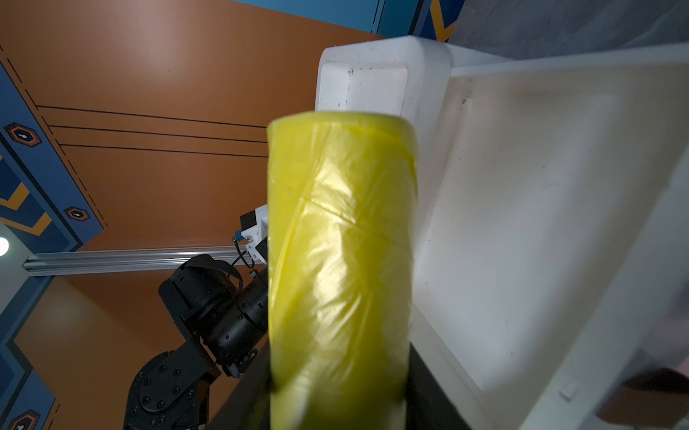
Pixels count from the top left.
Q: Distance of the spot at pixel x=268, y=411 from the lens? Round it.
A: 8 cm from the camera.
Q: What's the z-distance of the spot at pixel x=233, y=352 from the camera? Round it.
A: Its depth is about 27 cm.
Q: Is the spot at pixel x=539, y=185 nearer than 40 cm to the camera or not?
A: Yes.
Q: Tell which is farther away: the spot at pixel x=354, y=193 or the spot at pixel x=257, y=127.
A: The spot at pixel x=257, y=127 is farther.
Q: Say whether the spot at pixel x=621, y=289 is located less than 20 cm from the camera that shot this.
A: Yes.
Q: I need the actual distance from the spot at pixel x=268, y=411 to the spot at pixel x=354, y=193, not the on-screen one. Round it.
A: It's about 7 cm.
